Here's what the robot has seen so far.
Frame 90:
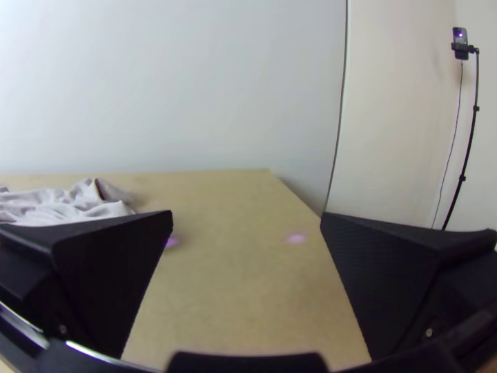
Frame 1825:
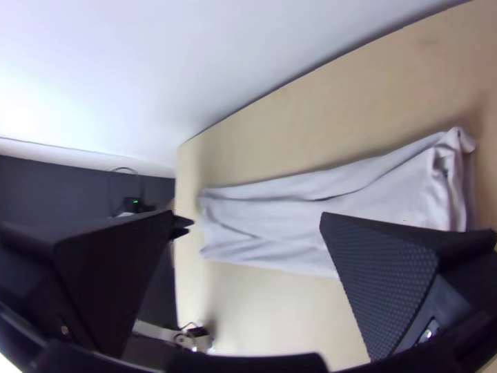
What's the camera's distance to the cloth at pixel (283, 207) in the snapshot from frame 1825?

About 42.0cm

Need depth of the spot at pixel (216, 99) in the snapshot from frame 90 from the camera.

About 55.3cm

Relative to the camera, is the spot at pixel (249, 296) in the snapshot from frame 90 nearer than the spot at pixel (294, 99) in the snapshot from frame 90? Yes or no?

Yes

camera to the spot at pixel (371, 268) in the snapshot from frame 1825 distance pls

About 6.9cm

